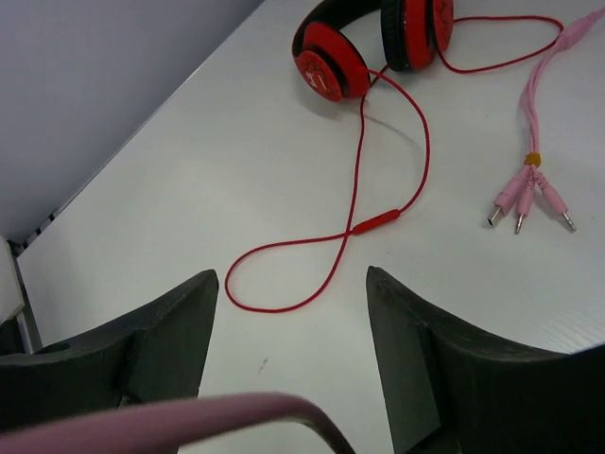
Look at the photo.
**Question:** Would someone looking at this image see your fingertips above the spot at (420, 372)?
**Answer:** yep

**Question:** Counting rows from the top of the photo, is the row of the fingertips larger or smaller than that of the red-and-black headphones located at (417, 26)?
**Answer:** larger

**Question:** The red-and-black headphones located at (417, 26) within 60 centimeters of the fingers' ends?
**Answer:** yep

